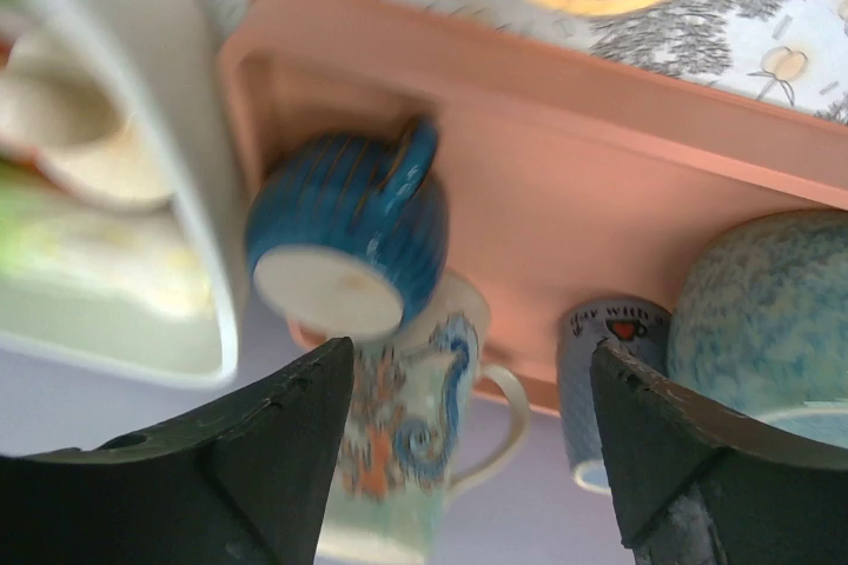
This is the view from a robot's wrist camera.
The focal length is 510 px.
Question: Stretching a string straight from the camera to each, which of the teal cup at (823, 318) or the small blue heart mug at (617, 330) needs more string? Answer in JSON.
Answer: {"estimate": "the small blue heart mug"}

Question: If I nudge the teal cup at (823, 318) closer to the patterned mug at (405, 436), which way does it travel in the photo, left or right? Answer in JSON.
Answer: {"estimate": "left"}

Question: Would a left-to-right scan of this photo reach the patterned mug at (405, 436) before the teal cup at (823, 318)? Answer in JSON.
Answer: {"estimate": "yes"}

Question: If you stuck a marker halfway between the small blue heart mug at (617, 330) and the dark blue mug at (352, 236), which side of the marker would the small blue heart mug at (617, 330) be on, right or left? Answer in JSON.
Answer: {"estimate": "right"}

Question: In the picture, is moving to the small blue heart mug at (617, 330) from the centre a move towards or away from the right edge? Answer in JSON.
Answer: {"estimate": "towards"}

Question: In a camera frame with z pointing forward, is the z-offset from the small blue heart mug at (617, 330) to the teal cup at (823, 318) negative or positive? Answer in JSON.
Answer: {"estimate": "negative"}

